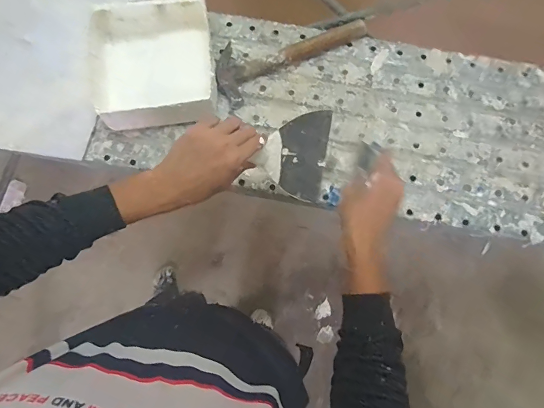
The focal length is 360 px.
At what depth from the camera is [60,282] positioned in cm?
157.1

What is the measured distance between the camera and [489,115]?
2.316 feet

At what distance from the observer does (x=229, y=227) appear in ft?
5.427

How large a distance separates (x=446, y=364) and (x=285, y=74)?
134.8 cm

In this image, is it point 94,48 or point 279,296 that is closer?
point 94,48

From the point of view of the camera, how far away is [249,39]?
29.56 inches

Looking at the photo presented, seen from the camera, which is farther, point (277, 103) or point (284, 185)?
point (277, 103)

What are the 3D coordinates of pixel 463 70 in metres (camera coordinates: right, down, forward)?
(0.391, -0.274, 0.730)

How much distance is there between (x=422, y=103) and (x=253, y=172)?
36.7 centimetres

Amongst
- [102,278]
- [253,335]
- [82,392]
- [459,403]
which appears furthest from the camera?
[102,278]

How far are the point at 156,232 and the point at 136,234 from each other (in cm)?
8.7

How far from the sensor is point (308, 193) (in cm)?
57.5

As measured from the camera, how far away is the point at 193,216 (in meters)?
1.650

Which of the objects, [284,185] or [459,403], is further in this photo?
[459,403]

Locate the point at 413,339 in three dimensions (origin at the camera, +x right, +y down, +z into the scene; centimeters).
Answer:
(59.4, 57.0, 150.2)

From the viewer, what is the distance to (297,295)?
1549 millimetres

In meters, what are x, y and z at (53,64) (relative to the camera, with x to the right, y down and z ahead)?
(-0.443, -0.282, 0.724)

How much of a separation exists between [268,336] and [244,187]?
27.7cm

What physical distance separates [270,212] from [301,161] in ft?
3.573

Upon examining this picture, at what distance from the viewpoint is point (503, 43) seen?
0.850 m

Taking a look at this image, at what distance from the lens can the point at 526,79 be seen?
72.6cm

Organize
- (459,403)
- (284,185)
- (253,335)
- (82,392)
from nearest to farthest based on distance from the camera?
(82,392) → (284,185) → (253,335) → (459,403)

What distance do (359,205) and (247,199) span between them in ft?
3.861
